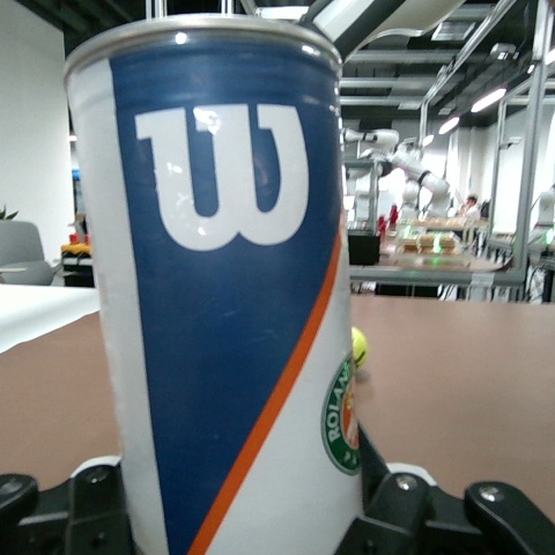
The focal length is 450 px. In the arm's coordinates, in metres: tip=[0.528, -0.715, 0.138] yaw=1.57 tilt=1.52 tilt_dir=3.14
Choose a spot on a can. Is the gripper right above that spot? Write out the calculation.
Can: at (206, 115)
Where the gripper would land: below the picture
Error right in the picture ≈ -0.007 m
Error up in the picture ≈ -0.062 m (measured parallel to the ground, though from here the point appears above the landing spot)
Picture right, in the arm's axes = (cos(yaw), sin(yaw)) = (cos(1.57), sin(1.57)) = (0.001, 1.000)
Picture up, in the arm's axes = (-sin(yaw), cos(yaw)) = (-1.000, 0.001)
Move = error right × picture right + error up × picture up = -0.007 × (0.001, 1.000) + (-0.062) × (-1.000, 0.001) = (0.062, -0.007) m
Target = tip + move = (0.528, -0.715) + (0.062, -0.007) = (0.590, -0.722) m
Length of the move = √(0.062² + (-0.007)²) = 0.062 m
Lined up (within 0.02 m)? 0.062 ≥ 0.02, so no
